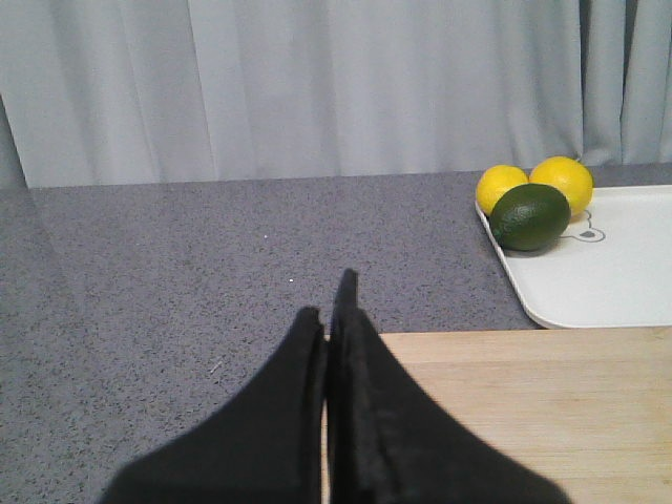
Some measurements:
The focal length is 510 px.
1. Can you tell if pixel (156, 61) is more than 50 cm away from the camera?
Yep
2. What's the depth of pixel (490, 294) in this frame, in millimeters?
About 473 mm
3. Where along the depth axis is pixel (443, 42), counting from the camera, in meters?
About 0.667 m
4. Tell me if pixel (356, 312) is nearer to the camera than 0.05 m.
Nope
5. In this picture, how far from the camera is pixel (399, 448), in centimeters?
About 6.3 cm
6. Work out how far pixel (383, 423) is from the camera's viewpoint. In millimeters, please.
About 69 mm
